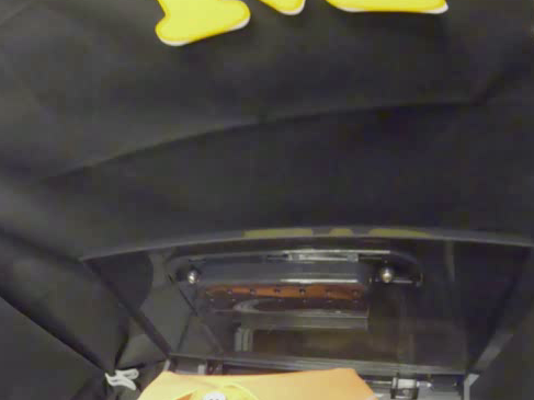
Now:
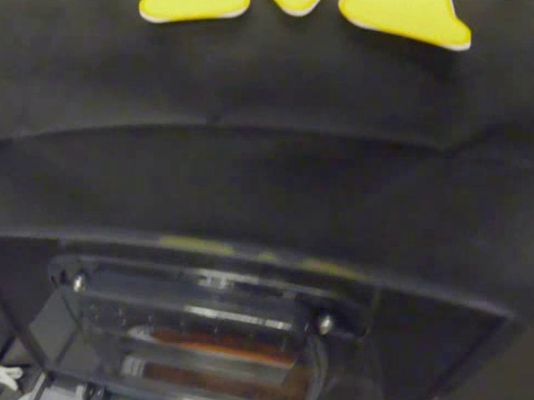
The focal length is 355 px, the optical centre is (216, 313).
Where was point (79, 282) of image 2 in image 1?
[192, 276]
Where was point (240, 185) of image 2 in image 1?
[304, 170]
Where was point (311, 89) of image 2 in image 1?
[334, 74]
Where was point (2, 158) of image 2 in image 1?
[82, 184]
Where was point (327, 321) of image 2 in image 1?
[387, 273]
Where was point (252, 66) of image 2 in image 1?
[276, 65]
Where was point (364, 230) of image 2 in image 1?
[426, 190]
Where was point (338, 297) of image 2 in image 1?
[392, 253]
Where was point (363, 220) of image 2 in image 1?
[422, 181]
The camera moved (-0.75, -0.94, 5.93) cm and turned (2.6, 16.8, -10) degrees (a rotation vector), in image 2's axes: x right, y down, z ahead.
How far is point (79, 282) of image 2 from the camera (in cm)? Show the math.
Match in image 1: (192, 276)
Lens distortion: too large to triangulate
Depth ≈ 21.0 cm
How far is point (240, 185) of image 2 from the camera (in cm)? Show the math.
Match in image 1: (304, 170)
Lens distortion: too large to triangulate
Depth ≈ 47.3 cm
